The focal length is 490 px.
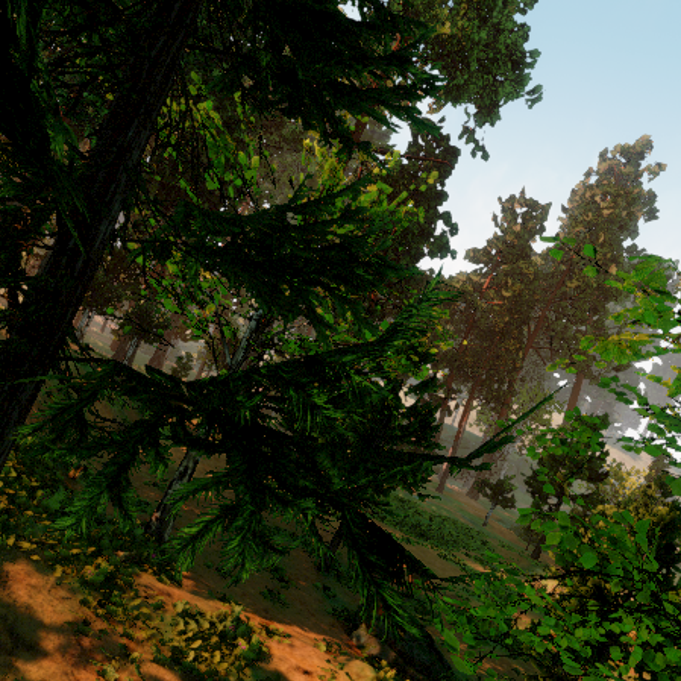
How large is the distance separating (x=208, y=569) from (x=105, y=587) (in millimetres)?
4171

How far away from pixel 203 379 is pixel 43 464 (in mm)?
10499

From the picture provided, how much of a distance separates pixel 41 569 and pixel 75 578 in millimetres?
570

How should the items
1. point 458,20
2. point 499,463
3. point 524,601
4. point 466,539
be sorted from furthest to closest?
point 499,463 > point 458,20 > point 466,539 > point 524,601

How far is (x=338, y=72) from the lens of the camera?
576 centimetres

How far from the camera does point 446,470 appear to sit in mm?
53122

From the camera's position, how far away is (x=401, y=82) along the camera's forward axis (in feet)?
159

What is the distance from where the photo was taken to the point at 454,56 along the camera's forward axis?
3462 centimetres

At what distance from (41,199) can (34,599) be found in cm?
602

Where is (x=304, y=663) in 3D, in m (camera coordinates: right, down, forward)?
(-0.67, 6.08, 8.48)

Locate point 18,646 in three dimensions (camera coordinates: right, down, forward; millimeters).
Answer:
(-4566, 4372, 6412)

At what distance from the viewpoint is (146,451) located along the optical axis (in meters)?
2.92

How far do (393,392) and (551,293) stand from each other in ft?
185

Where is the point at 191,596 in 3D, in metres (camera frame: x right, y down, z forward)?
(-3.10, 5.39, 9.58)

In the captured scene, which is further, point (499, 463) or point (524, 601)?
point (499, 463)

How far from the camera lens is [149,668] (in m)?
7.08

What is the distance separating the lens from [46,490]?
9.60 metres

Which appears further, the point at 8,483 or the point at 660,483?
the point at 660,483

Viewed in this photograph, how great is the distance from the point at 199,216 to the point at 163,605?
738 cm

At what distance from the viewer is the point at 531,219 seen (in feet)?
197

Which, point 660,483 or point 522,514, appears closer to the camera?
point 522,514

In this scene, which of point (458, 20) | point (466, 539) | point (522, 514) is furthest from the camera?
point (458, 20)

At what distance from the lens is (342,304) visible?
19.9ft
